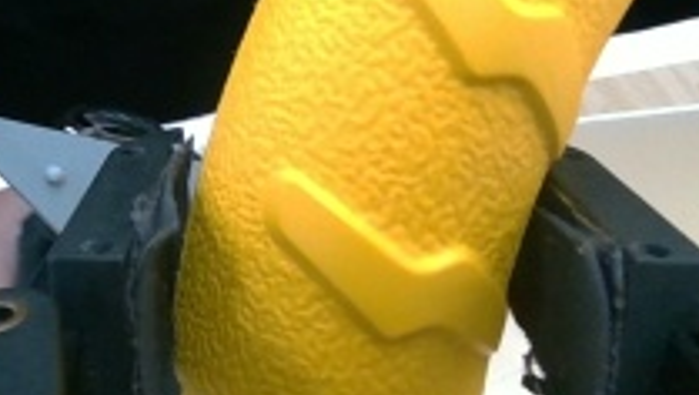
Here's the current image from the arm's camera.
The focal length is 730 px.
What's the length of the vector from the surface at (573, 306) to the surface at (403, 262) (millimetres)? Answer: Roughly 20 mm.
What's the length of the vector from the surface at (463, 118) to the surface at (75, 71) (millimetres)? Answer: Roughly 1307 mm.
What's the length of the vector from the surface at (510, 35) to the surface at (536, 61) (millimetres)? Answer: Roughly 5 mm.
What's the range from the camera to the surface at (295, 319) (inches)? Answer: Maybe 3.2 in.
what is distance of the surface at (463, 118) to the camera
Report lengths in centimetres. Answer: Roughly 7.7 cm.
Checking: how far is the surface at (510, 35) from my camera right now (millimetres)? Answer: The surface at (510, 35) sits about 75 mm away.
